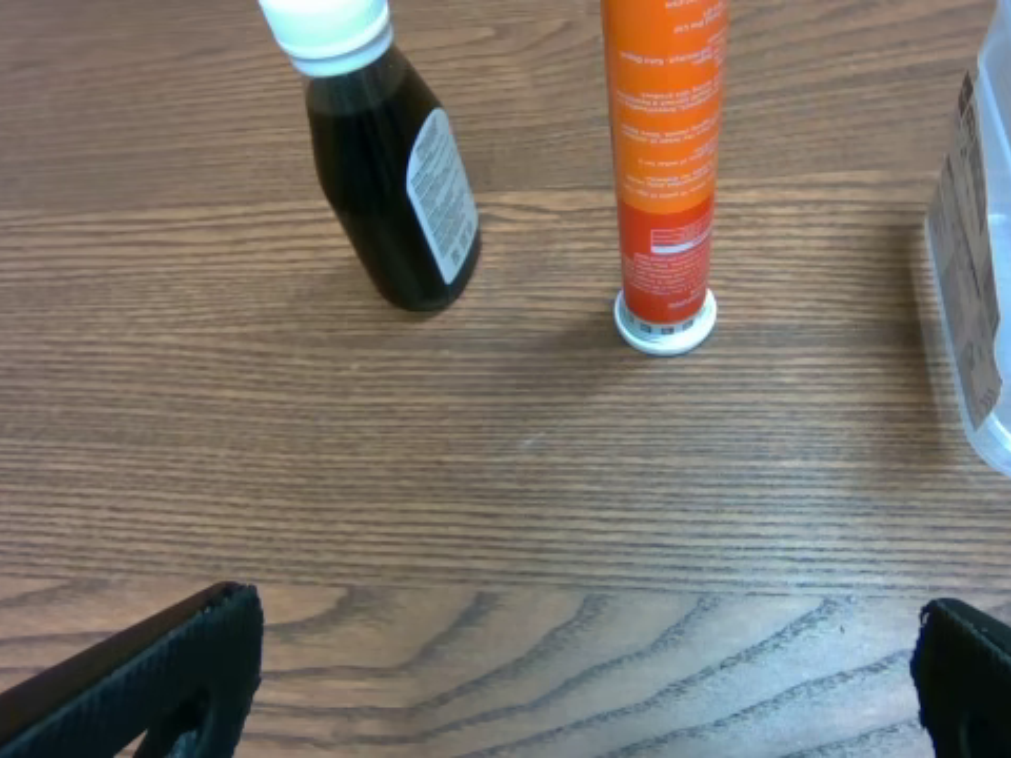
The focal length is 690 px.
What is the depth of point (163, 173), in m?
0.310
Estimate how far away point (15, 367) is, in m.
0.255
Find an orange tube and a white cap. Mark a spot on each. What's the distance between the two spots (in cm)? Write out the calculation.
Orange tube: at (664, 34), depth: about 13.7 cm
White cap: at (310, 32), depth: about 16.7 cm
Gap across the image: about 8.5 cm
Depth gap = 16.7 - 13.7 = 3.0 cm
Distance = sqrt(gap across the image^2 + depth gap^2) = sqrt(8.5^2 + 3.0^2) = 9.0 cm
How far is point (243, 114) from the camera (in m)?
0.328
